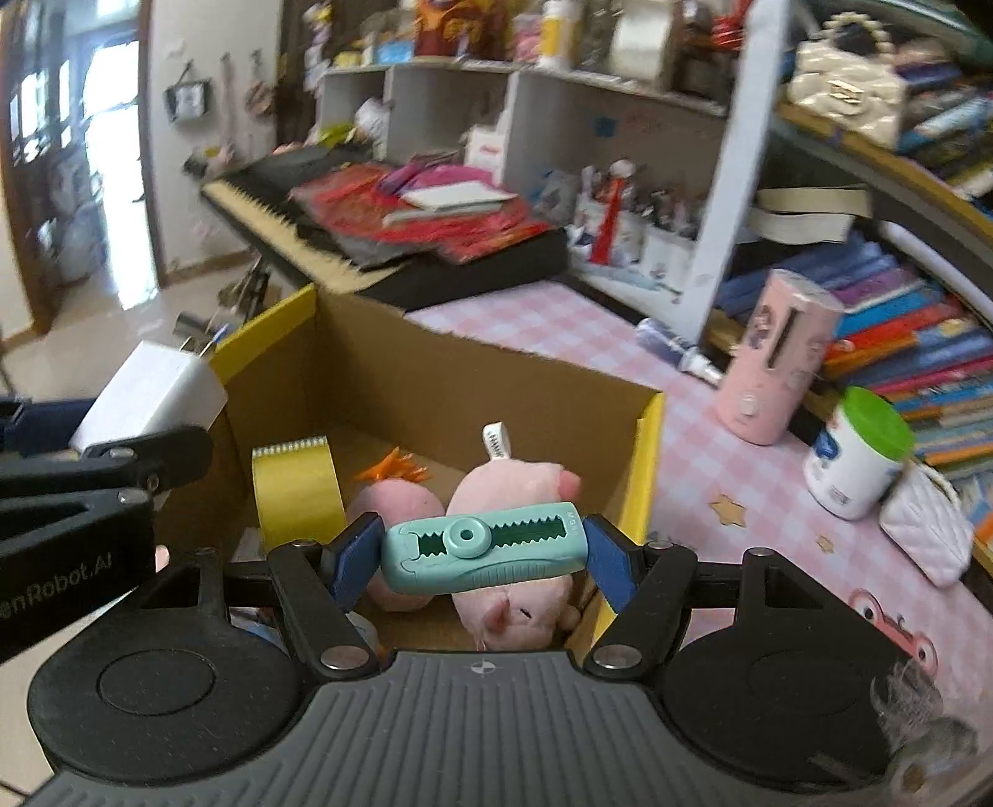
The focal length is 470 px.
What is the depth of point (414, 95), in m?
0.893
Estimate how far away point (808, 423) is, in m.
0.432
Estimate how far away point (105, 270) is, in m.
2.169
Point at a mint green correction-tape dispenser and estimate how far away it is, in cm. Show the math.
Position in the image: (446, 553)
Opposite edges: (381, 562), (585, 538)
Size in the image = sqrt((585 - 381)^2 + (562 - 538)^2) = 205 px
Real size: about 6.1 cm
Distance = focal length * real size / size in the image = 470 * 6.1 / 205 = 14.0 cm
